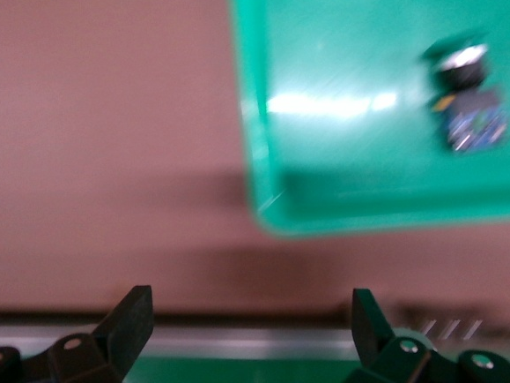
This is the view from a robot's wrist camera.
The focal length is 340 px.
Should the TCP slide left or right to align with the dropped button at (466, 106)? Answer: Right.
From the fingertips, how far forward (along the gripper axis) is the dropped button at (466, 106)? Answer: 7.7 centimetres.
